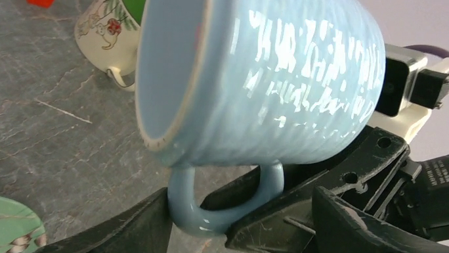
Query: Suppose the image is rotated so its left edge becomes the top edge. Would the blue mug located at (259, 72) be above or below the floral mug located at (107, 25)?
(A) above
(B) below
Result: B
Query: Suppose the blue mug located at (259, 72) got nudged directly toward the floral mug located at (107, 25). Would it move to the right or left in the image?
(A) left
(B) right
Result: A
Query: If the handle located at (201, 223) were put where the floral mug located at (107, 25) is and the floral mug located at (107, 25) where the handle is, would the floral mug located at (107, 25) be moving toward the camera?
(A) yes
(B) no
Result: A
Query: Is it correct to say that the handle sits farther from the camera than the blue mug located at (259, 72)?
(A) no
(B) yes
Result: B
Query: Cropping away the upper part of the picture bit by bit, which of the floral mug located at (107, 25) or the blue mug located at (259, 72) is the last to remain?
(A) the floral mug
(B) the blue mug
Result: B
